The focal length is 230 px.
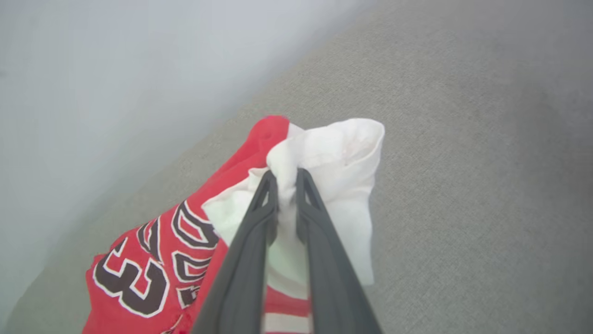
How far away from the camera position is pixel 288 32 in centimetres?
49.9

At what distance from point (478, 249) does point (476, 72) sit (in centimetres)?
25.1

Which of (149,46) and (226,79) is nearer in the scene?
(149,46)

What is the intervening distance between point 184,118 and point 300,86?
265 mm

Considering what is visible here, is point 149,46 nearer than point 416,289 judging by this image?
No

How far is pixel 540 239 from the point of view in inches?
8.80

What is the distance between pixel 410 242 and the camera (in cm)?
23.2

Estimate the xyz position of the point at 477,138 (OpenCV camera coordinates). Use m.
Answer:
(0.226, -0.028, 0.273)

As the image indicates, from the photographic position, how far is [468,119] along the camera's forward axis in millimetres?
284

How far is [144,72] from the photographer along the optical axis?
360mm

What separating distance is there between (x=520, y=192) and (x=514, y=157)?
0.146 ft

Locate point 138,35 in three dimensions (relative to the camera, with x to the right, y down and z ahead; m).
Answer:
(-0.229, -0.184, 0.320)

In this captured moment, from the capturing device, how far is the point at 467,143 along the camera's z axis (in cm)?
27.1

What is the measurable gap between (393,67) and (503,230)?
0.253m

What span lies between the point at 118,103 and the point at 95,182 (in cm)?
18.0

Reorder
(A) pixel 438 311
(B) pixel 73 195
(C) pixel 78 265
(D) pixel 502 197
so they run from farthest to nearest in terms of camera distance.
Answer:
(B) pixel 73 195 → (C) pixel 78 265 → (D) pixel 502 197 → (A) pixel 438 311

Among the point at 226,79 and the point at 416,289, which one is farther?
the point at 226,79

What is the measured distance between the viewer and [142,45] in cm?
33.4

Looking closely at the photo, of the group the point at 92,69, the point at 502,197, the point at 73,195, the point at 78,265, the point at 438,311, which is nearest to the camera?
the point at 438,311

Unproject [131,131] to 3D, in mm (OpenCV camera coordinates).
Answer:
(-301, -53, 409)

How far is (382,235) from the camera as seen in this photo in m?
0.238

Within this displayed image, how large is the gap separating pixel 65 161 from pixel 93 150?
0.043 metres

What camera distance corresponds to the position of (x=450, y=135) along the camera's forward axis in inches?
10.94
